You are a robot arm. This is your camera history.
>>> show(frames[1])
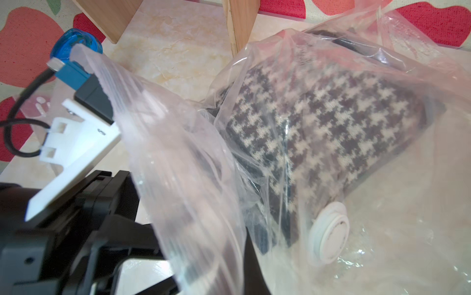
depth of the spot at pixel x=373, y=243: 26.1cm.
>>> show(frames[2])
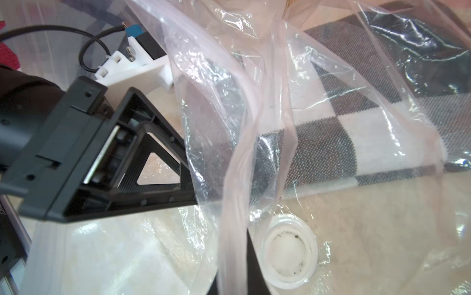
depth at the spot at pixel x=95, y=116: 9.2cm.
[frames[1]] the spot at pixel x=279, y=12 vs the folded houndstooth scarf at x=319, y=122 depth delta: 26.3cm.
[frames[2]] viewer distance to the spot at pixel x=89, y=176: 8.5cm.
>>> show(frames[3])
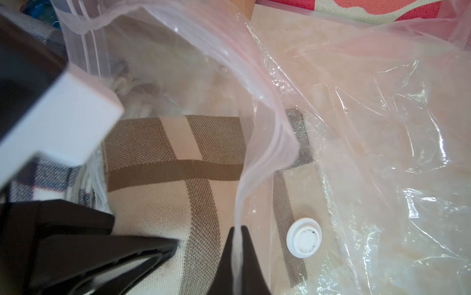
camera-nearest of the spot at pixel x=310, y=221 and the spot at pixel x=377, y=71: The spot at pixel x=310, y=221.
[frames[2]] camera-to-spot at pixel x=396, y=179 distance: 15.2cm.
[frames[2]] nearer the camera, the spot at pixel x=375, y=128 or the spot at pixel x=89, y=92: The spot at pixel x=89, y=92.
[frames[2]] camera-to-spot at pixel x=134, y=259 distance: 23.6cm.
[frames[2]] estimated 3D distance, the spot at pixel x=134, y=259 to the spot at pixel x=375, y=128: 33.2cm.
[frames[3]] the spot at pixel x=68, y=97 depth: 6.4cm.
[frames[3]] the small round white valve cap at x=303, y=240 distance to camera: 25.6cm.
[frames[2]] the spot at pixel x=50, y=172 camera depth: 8.1cm.
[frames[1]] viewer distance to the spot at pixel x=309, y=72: 21.8cm.
